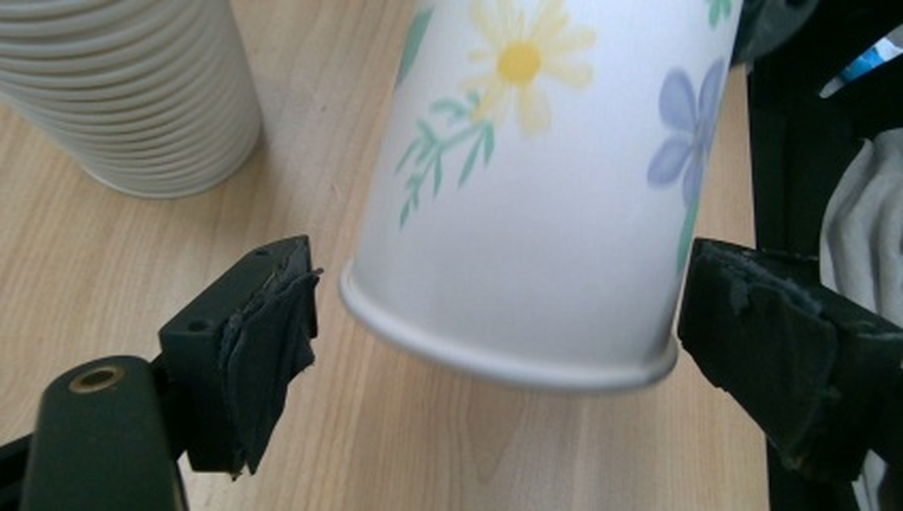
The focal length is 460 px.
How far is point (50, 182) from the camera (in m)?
0.17
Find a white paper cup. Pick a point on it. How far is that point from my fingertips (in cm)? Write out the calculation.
Where the fingertips would meet: at (492, 263), depth ≈ 11.2 cm
White paper cup: at (516, 269), depth ≈ 7.2 cm
Forward = object depth - fingertip depth = 7.2 - 11.2 = -4.0 cm
Right of the fingertips ≈ 0.0 cm
Down from the fingertips ≈ 0.0 cm
Distance = √(forward² + right² + down²) = √((-4.0)² + 0.0² + 0.0²) = 4.0 cm
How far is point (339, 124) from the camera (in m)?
0.20
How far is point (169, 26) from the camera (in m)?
0.12
